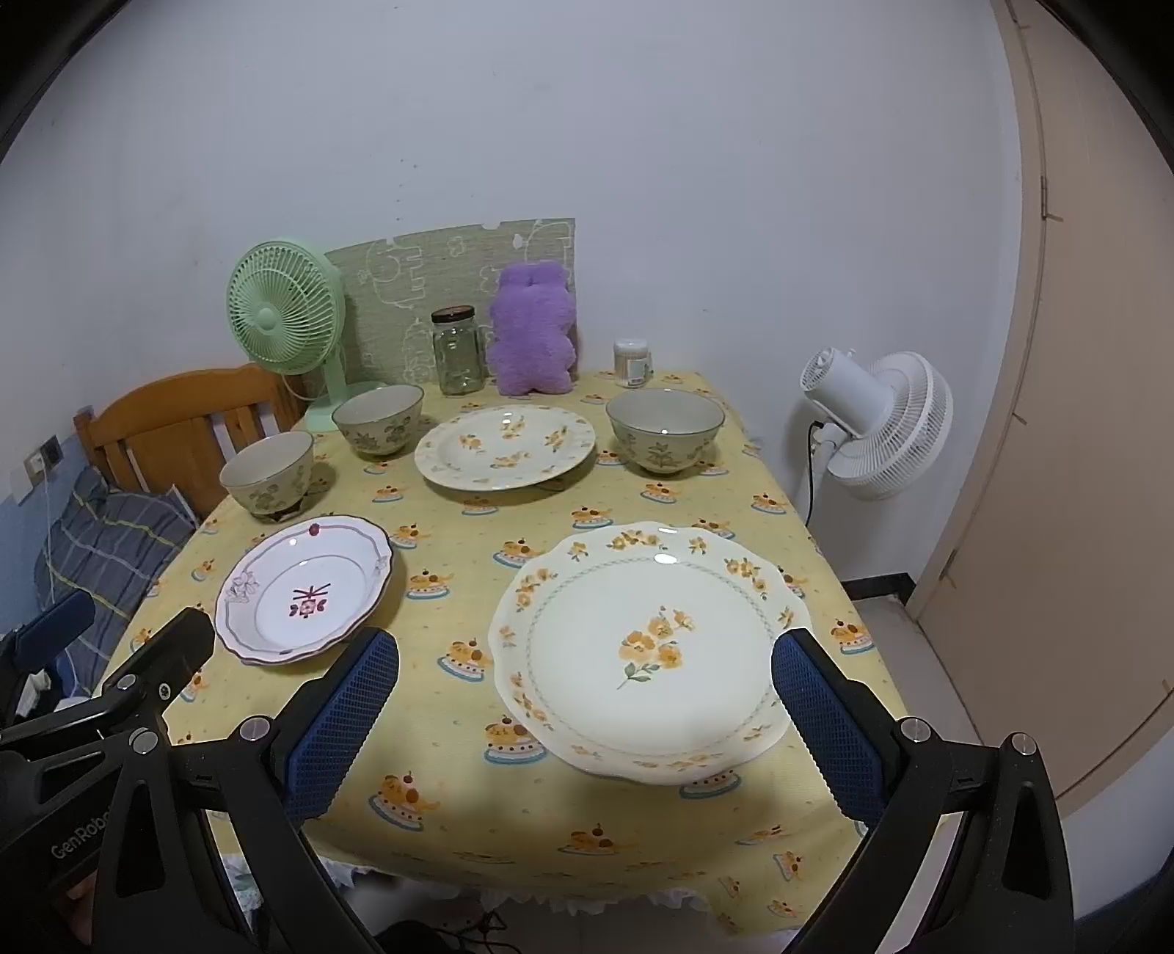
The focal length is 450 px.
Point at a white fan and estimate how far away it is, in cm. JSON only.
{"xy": [890, 415], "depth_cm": 62.0}
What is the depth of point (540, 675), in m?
0.275
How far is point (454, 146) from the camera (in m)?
0.551
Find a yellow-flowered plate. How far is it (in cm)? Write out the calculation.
Pixel: (511, 445)
Edge pixels: (414, 459), (595, 435)
Size in pixels = √((595 - 414)² + (459 - 435)²) = 183 px
Actual size ≈ 20.4 cm
Depth = focal length · actual size / size in pixels = 450 · 20.4 / 183 = 50.2 cm
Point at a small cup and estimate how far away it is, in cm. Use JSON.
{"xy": [376, 422], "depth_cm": 48.7}
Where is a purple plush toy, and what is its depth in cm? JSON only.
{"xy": [532, 352], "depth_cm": 65.8}
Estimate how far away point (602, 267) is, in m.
0.692
